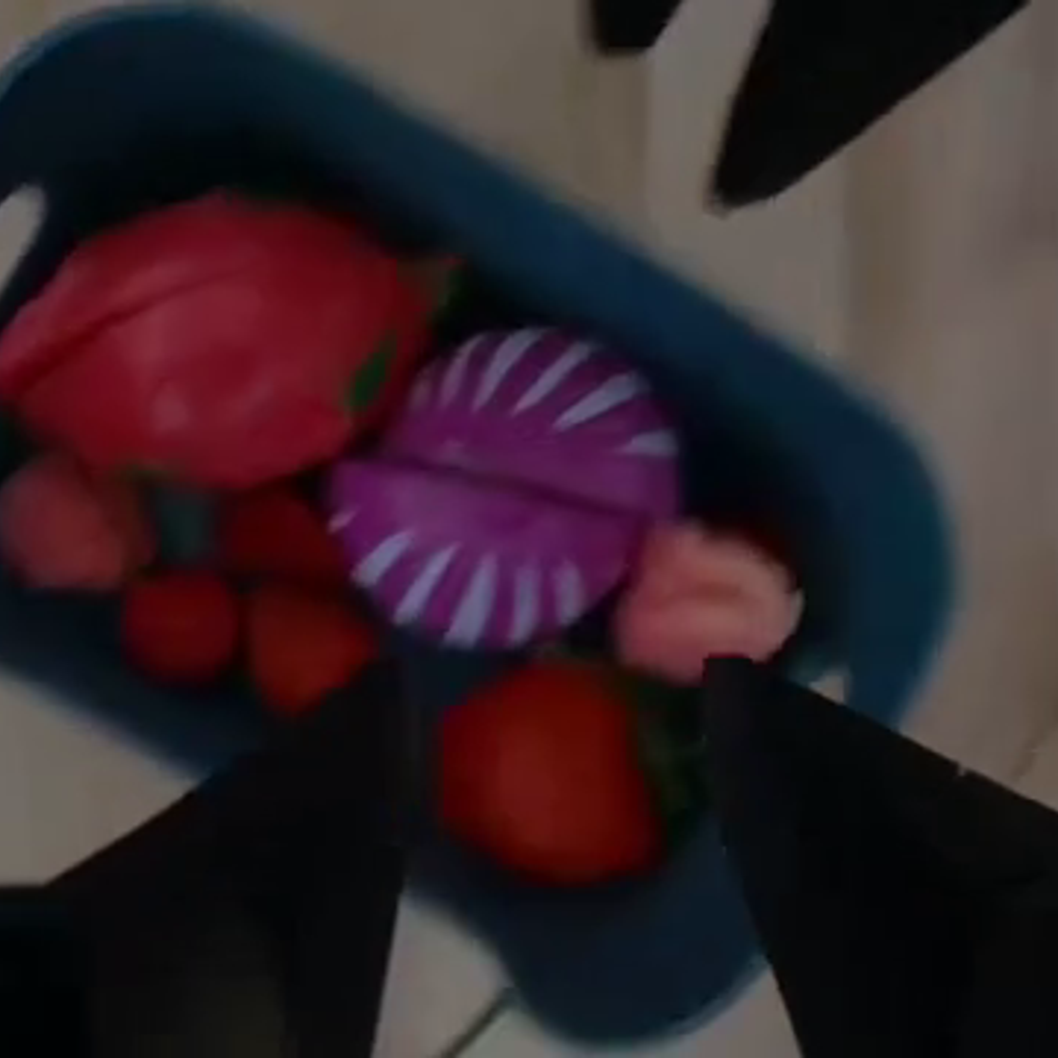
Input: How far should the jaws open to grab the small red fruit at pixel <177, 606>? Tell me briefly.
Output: Roughly 0.020 m.
